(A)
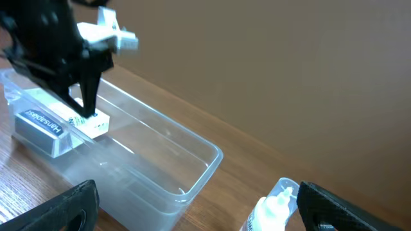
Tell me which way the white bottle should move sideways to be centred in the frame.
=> left
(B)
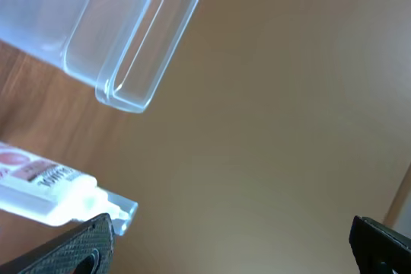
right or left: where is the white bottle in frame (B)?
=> left
